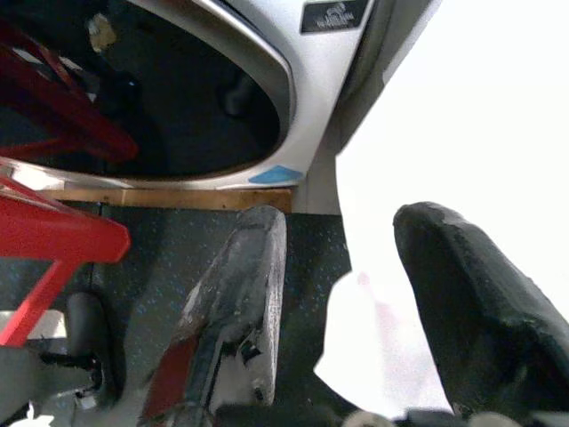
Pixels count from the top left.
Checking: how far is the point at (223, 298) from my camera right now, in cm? 6 cm
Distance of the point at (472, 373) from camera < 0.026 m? no
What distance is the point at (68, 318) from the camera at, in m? 0.62 m
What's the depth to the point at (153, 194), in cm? 75 cm
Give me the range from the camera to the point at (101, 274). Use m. 0.66 m
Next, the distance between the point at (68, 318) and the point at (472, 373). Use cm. 72 cm
